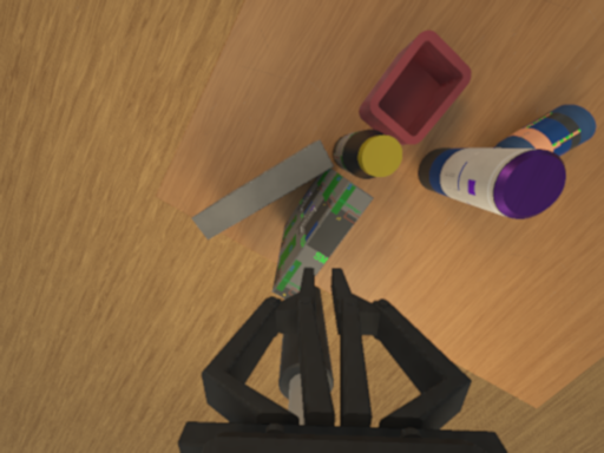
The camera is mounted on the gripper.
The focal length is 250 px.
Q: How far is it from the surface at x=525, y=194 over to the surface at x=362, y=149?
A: Approximately 12.5 centimeters.
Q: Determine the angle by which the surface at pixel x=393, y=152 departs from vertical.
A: Approximately 90°.
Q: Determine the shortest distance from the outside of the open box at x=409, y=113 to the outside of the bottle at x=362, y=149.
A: Approximately 1.5 centimeters.
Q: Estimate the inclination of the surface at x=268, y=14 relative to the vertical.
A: Approximately 90°.
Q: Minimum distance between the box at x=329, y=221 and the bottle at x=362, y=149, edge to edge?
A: Approximately 0.6 centimeters.
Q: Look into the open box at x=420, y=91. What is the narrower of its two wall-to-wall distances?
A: Approximately 5.1 centimeters.
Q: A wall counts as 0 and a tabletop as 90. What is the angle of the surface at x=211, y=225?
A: Approximately 90°.
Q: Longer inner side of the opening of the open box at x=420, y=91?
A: Approximately 6.9 centimeters.
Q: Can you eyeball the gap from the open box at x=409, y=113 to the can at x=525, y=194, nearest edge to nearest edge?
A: Approximately 3.2 centimeters.
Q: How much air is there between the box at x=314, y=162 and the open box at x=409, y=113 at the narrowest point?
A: Approximately 6.0 centimeters.
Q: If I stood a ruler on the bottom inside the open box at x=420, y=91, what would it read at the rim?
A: Approximately 4.1 centimeters.
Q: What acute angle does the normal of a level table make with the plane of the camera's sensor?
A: Approximately 72°.
